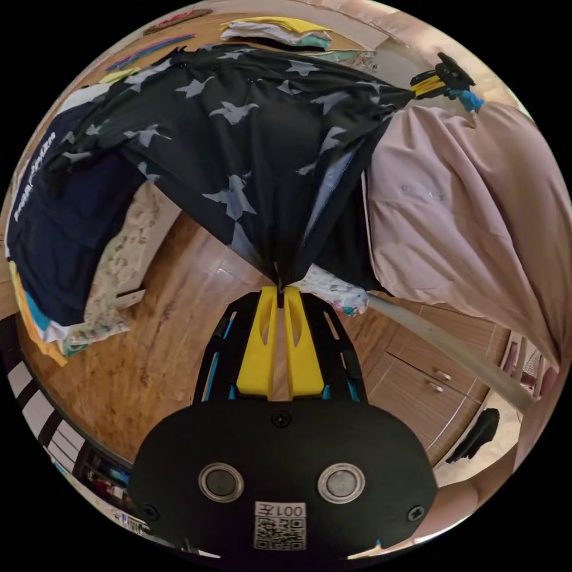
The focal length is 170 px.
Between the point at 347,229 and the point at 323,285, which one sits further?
the point at 323,285

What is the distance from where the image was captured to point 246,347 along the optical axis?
76 millimetres

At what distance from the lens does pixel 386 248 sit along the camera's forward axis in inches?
7.88

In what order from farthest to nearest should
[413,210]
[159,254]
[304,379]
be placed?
[159,254] → [413,210] → [304,379]

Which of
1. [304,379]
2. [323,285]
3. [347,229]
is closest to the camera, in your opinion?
[304,379]

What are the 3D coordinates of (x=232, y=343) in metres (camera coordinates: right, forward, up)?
(-0.028, 0.077, -0.026)

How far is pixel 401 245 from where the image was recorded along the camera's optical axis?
0.591 ft

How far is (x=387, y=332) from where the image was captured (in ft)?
3.60

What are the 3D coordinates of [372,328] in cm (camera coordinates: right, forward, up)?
(57.9, 106.2, -26.3)

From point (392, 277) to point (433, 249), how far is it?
85 millimetres

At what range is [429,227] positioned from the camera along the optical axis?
0.14m

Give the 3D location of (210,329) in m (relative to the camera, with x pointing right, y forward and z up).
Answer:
(-0.404, 0.795, -0.201)

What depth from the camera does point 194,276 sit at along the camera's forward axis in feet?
2.41

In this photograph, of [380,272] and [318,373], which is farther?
[380,272]

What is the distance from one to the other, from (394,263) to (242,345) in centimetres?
22.5

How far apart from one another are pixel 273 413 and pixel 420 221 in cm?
21.6

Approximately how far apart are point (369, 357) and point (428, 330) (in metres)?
1.07

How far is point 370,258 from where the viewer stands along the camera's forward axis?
0.752 feet

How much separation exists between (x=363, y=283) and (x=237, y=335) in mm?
294

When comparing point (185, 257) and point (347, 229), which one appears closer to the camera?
point (347, 229)

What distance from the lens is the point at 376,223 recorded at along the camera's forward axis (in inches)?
7.47

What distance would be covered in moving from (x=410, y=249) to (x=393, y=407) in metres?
1.15

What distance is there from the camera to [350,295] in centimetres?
36.2
